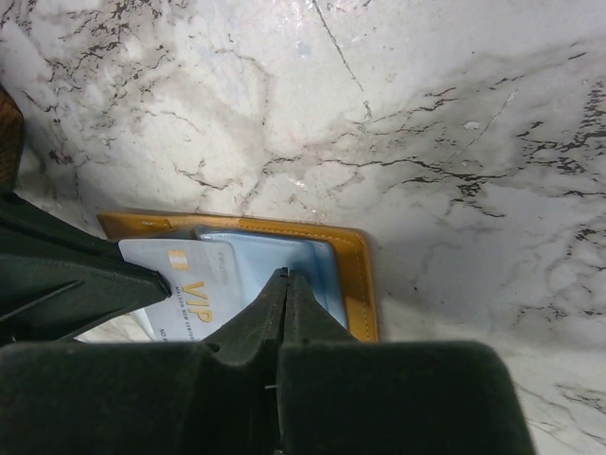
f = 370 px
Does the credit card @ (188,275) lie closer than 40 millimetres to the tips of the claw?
No
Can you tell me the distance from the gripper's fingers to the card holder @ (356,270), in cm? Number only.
2.7
